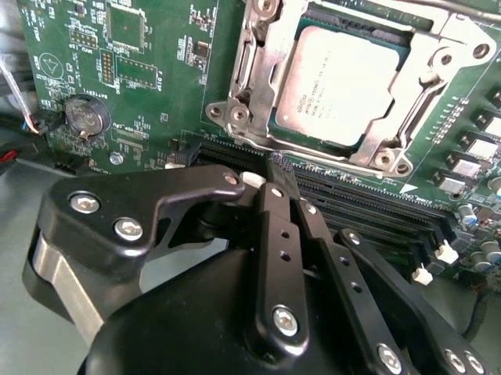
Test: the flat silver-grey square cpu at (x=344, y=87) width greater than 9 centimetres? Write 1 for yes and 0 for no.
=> 0
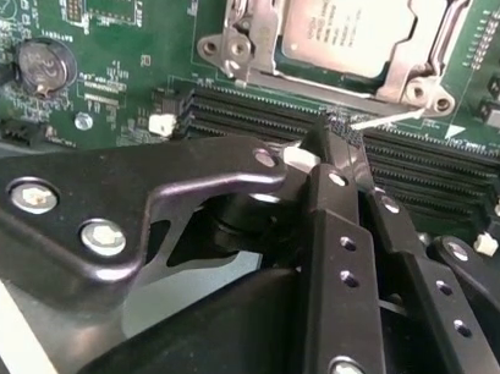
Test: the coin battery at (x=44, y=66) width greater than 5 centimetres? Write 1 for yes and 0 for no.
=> 0
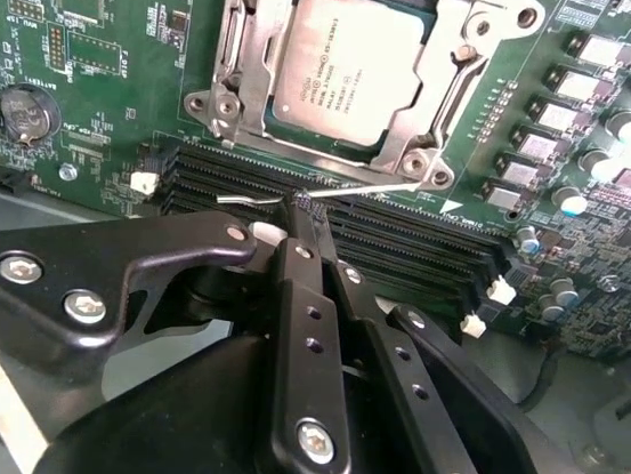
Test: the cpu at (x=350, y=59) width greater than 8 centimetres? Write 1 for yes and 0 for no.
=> 0
